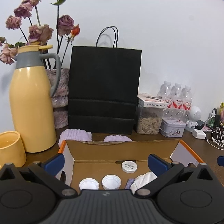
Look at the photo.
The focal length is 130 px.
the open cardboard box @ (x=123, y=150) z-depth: 31.7cm
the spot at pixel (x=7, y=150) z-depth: 21.4cm
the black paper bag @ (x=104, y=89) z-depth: 44.9cm
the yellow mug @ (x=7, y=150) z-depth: 21.4cm
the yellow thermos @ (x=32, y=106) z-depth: 28.9cm
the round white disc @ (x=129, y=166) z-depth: 30.0cm
